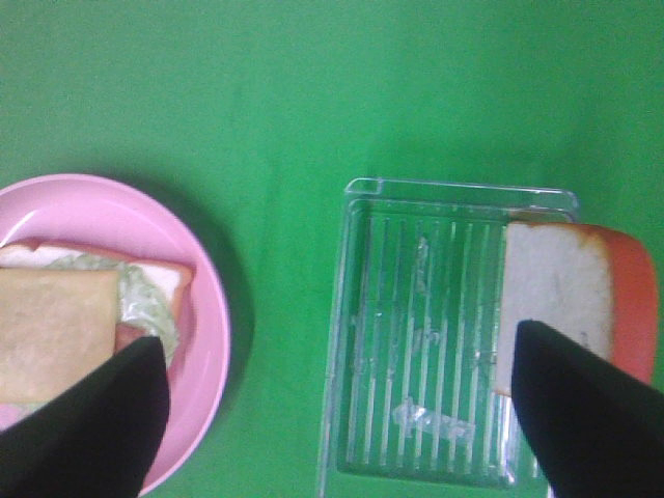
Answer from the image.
Input: Please check if the fingers are aligned to the bread slice located at <582, 279> within 50 mm. Answer yes or no.
Output: No
Input: Would the gripper have to move left or right to meet the pink plate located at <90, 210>? Reply in plain English.
Output: That's left.
Input: After going 400 mm forward, am I still short of the pink plate? Answer yes or no.
Output: No
